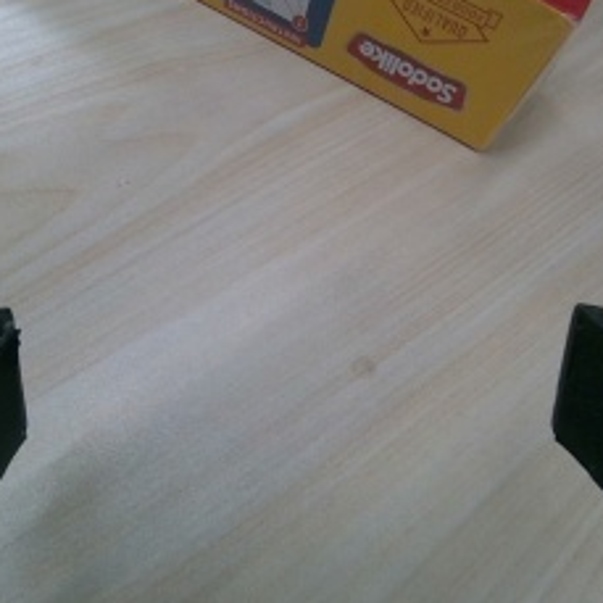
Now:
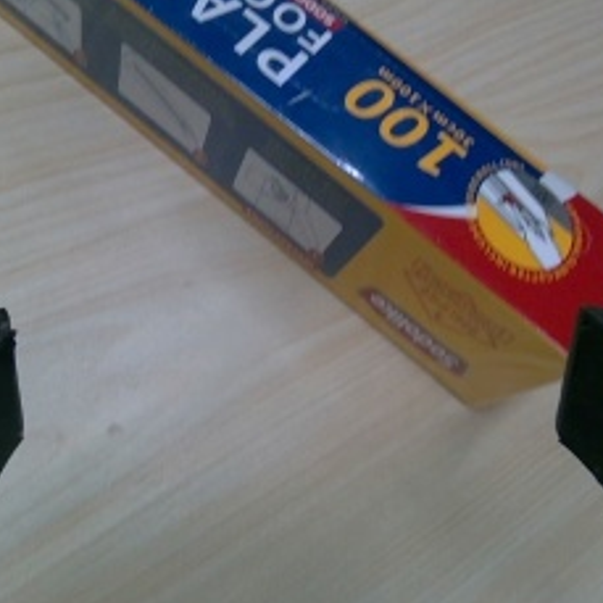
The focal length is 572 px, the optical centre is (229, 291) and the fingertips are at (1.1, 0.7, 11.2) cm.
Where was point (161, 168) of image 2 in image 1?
out of view
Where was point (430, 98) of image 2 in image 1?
out of view
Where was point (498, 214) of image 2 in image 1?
out of view
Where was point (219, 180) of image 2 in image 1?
out of view
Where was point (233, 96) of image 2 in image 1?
out of view
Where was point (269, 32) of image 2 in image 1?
out of view
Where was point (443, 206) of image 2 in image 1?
out of view
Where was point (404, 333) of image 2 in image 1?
[398, 78]
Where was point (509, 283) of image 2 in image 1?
out of view
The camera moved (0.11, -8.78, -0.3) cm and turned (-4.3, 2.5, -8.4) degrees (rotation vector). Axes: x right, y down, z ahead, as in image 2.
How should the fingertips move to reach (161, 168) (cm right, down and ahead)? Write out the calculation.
In image 1: out of view, so can't triangulate
Depth ≈ 19.8 cm
Right of the camera = (x - centre x) · depth / focal length = (161 - 229) · 19.8 / 572 = -2.4 cm
Down from the camera = (y - centre y) · depth / focal length = (168 - 291) · 19.8 / 572 = -4.3 cm
From the fingertips = (right, down, depth) - fingertips = (-2.4, -4.3, 19.8) - (1.1, 0.7, 11.2) = (-3.5, -5.0, 8.6) cm
Between the fingers? no
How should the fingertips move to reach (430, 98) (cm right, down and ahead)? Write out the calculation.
In image 1: out of view, so can't triangulate
Depth ≈ 16.4 cm
Right of the camera = (x - centre x) · depth / focal length = (430 - 229) · 16.4 / 572 = 5.8 cm
Down from the camera = (y - centre y) · depth / focal length = (98 - 291) · 16.4 / 572 = -5.5 cm
From the fingertips = (right, down, depth) - fingertips = (5.8, -5.5, 16.4) - (1.1, 0.7, 11.2) = (4.7, -6.2, 5.2) cm
Between the fingers? no
